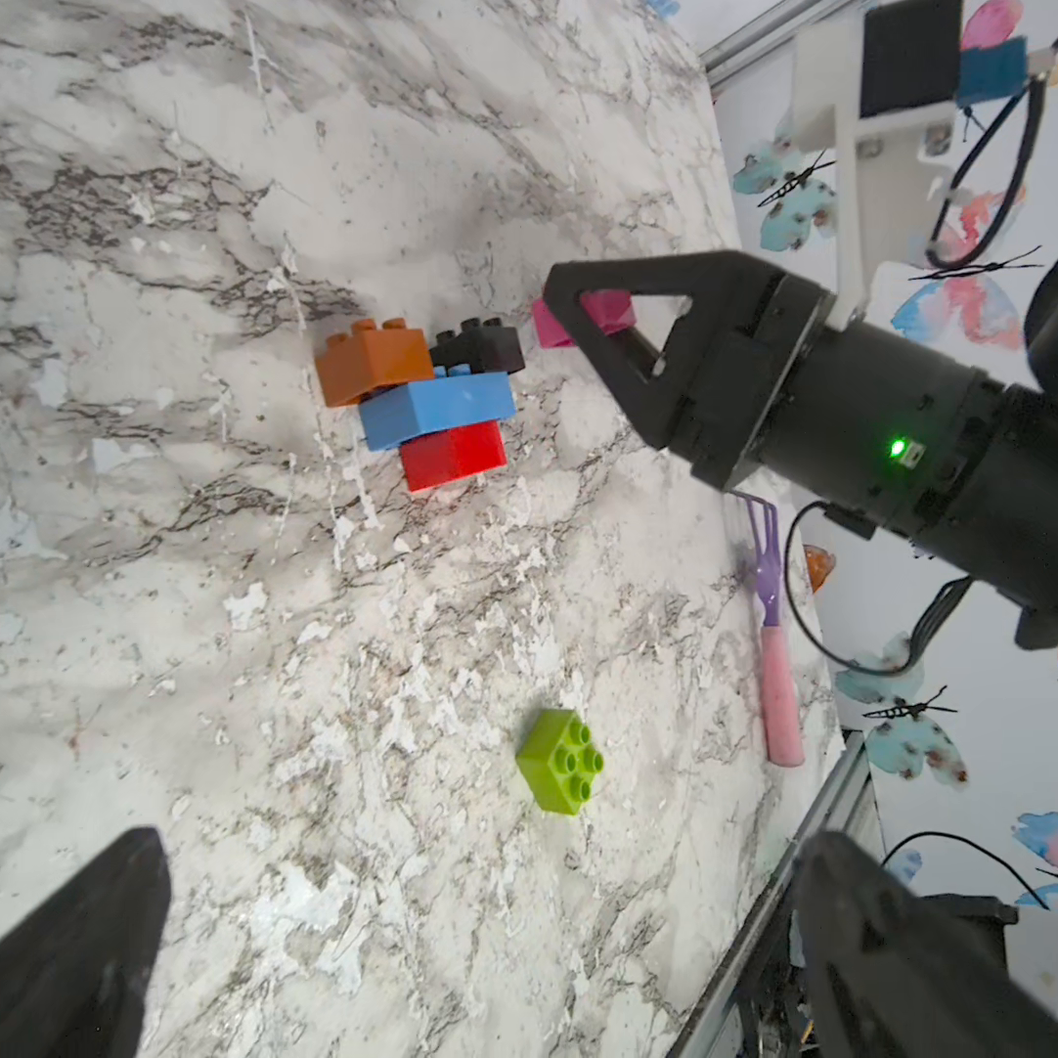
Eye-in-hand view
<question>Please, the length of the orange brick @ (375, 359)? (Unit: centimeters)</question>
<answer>4.3 centimeters</answer>
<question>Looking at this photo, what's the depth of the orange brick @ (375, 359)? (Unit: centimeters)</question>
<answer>24.0 centimeters</answer>
